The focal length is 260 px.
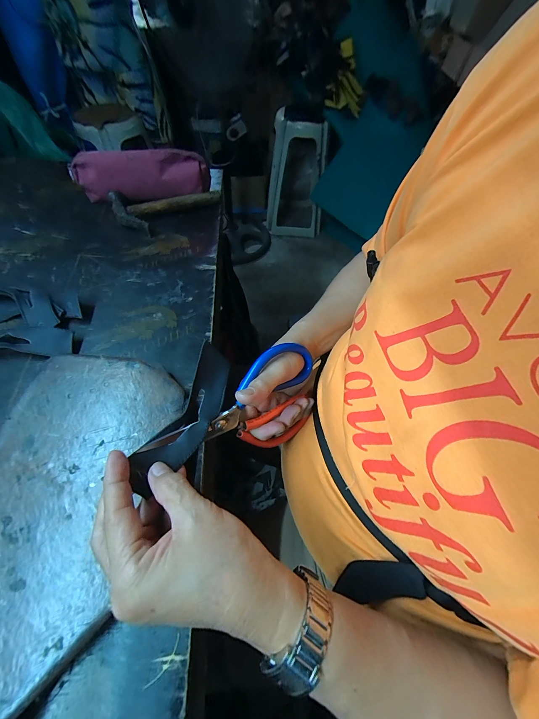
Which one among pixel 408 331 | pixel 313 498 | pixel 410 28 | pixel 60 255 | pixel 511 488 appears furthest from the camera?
pixel 410 28

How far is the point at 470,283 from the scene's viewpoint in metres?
0.157

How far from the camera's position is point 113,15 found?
962 millimetres

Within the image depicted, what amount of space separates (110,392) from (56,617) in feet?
0.567

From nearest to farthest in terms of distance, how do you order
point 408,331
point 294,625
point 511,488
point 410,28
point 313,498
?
point 511,488
point 294,625
point 408,331
point 313,498
point 410,28

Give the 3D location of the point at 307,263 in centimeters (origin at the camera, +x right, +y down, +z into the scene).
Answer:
(21.8, -55.6, 152.9)

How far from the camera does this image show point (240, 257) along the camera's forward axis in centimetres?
149.4

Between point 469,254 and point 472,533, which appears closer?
point 472,533

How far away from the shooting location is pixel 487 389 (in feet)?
0.460

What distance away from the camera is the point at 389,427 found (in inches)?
7.06

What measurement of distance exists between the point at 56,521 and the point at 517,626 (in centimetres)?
30.4

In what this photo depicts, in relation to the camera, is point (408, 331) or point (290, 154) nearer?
point (408, 331)

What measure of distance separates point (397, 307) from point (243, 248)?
58.47 inches

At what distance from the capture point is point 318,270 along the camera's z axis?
150.0cm

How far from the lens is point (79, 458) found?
0.238m

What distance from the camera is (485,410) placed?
0.138 m

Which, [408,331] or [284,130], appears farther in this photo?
[284,130]

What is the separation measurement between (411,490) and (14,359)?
1.349 feet

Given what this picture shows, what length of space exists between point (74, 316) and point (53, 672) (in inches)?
12.81

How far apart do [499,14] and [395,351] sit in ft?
4.970

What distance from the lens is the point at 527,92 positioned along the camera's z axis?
0.486ft

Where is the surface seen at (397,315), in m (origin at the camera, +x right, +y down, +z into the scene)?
(0.094, -0.032, 0.192)

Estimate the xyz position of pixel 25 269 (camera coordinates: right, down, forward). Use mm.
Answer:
(-358, -132, 388)
